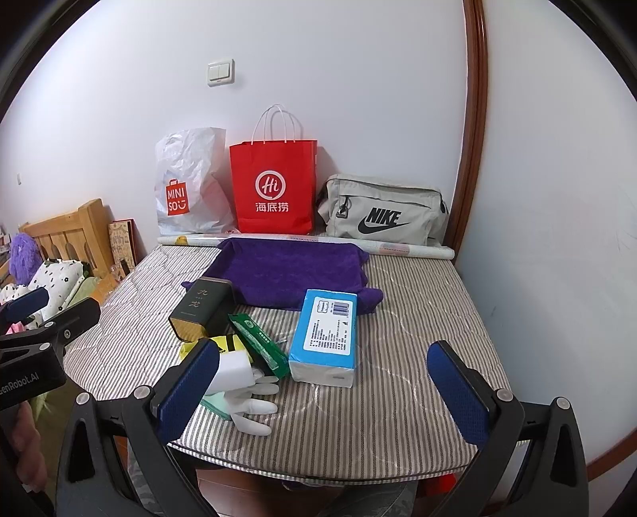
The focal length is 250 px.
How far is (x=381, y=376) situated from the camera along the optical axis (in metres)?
0.35

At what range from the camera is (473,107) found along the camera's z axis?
53.0cm

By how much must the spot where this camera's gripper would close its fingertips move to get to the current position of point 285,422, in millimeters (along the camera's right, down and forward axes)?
(-53, 171, 156)

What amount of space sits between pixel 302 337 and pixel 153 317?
13.24 inches

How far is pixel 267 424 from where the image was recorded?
0.28 m

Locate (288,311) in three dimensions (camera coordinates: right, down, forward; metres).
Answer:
(-0.069, 0.078, 0.468)

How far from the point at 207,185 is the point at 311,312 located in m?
0.48

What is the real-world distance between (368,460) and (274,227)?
62.4 cm

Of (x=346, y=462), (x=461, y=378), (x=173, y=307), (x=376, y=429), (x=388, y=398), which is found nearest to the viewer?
(x=461, y=378)

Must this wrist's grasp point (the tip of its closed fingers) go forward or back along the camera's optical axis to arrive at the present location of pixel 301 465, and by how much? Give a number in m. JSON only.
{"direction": "forward", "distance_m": 0.106}

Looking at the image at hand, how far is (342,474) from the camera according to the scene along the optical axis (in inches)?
8.90

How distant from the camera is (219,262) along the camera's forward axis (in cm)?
54.0

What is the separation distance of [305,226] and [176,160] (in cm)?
43.1

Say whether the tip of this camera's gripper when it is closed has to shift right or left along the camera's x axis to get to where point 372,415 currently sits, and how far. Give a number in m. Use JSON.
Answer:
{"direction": "right", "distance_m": 0.068}

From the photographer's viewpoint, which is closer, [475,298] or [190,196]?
[190,196]

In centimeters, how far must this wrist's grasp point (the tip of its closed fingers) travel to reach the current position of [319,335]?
22.1

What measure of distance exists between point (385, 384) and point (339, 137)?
0.66 metres

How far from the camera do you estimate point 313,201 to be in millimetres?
688

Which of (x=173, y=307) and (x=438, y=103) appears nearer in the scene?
(x=173, y=307)

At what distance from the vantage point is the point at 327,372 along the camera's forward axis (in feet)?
1.02

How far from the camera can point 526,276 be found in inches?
17.37

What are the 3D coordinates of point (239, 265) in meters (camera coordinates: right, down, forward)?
(-0.208, -0.013, 0.580)

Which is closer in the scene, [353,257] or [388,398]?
[388,398]

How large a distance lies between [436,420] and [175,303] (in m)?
0.54

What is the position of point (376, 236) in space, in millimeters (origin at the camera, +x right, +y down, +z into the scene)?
(142, -92, 648)

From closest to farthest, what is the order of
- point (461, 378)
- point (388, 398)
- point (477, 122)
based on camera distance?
point (461, 378) → point (388, 398) → point (477, 122)

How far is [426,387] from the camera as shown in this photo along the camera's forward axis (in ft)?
1.09
